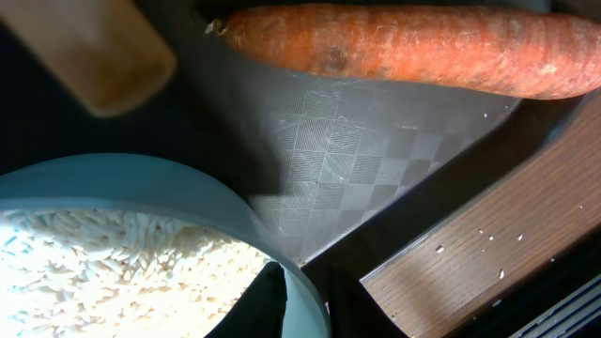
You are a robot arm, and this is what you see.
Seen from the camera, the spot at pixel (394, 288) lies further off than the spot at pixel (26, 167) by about 85 millimetres.
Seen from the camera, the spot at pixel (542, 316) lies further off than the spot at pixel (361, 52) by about 118 millimetres.
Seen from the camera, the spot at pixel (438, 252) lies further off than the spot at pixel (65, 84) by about 84 millimetres.
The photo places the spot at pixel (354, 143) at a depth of 115 millimetres.
